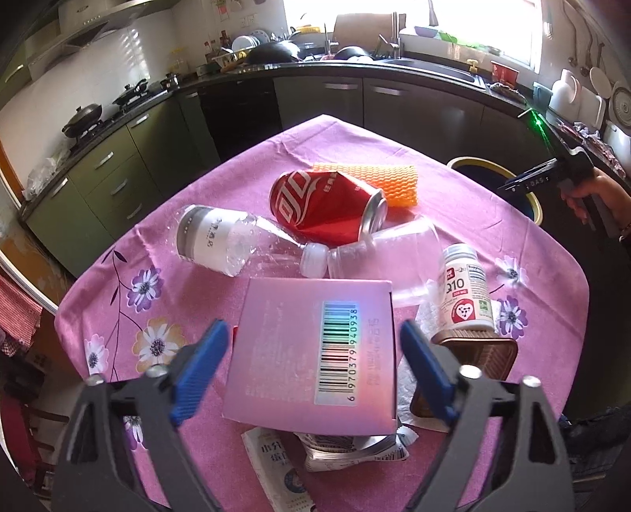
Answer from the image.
Tell me how far it is between the white pill bottle seen at (465, 287) and the brown tray seen at (480, 354).
[A] 0.058 meters [B] 0.101 meters [C] 0.034 meters [D] 0.019 meters
Answer:
A
Identify whichever of the brown tray seen at (480, 354) and the white pill bottle seen at (465, 287) lies farther from the camera.
[A] the white pill bottle [B] the brown tray
Answer:
A
Looking at this photo, what's the depth of the pink floral cloth seen at (157, 299)?
[A] 0.868 meters [B] 0.361 meters [C] 0.233 meters [D] 0.560 meters
Answer:
C
